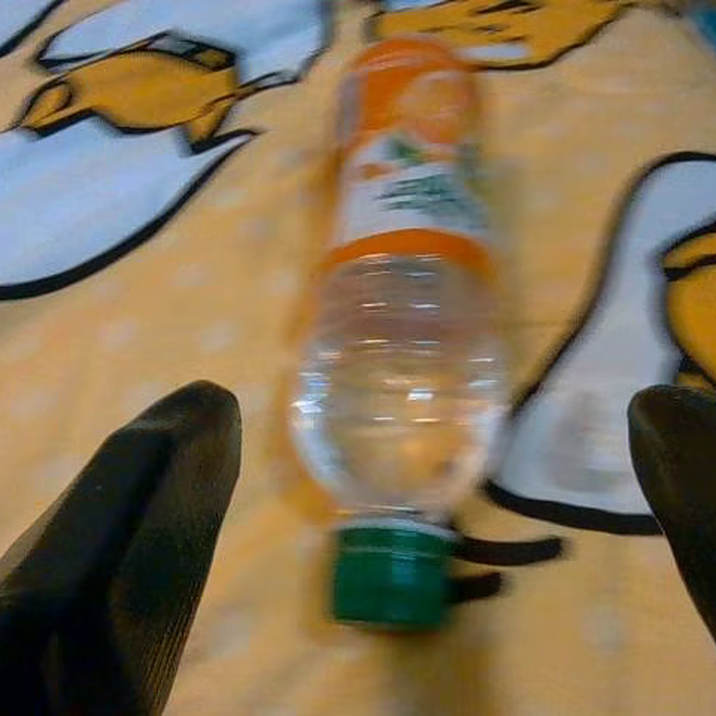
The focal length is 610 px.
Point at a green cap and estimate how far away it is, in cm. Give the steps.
Location: (390, 576)
Opposite edges: (330, 567), (449, 575)
Apparent span = √((449 - 330)² + (575 - 567)²) = 119 px
True span ≈ 2.8 cm
Depth = focal length · true span / apparent span = 610 · 2.8 / 119 = 14.4 cm
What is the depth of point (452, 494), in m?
0.150
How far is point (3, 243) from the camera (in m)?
0.220
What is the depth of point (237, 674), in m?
0.139
